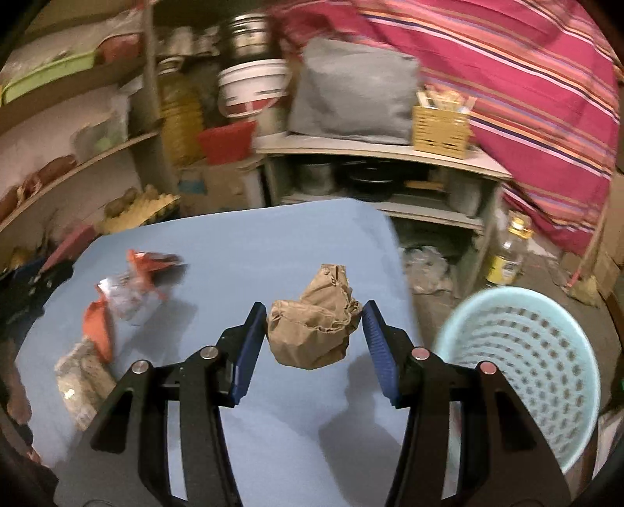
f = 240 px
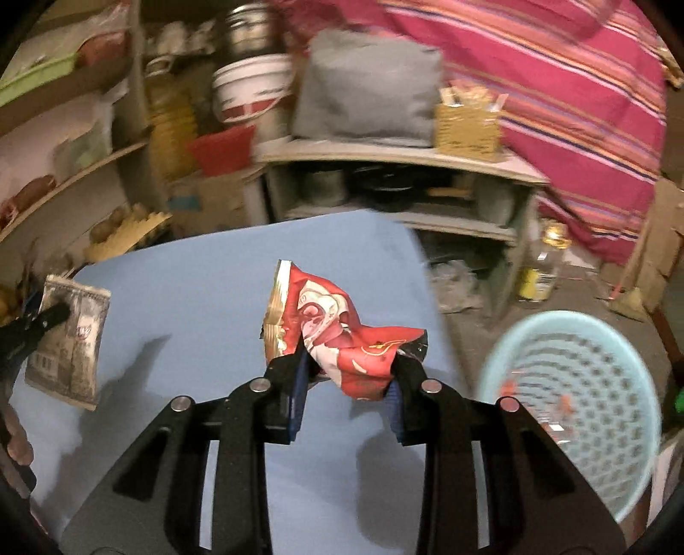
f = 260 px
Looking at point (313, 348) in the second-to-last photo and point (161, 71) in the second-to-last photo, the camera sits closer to point (313, 348) in the second-to-last photo.
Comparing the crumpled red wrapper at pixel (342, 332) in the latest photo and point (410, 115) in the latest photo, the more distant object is point (410, 115) in the latest photo.
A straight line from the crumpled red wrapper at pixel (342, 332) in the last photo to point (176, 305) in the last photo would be 293 mm long.
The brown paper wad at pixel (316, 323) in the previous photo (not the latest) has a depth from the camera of 99 mm.
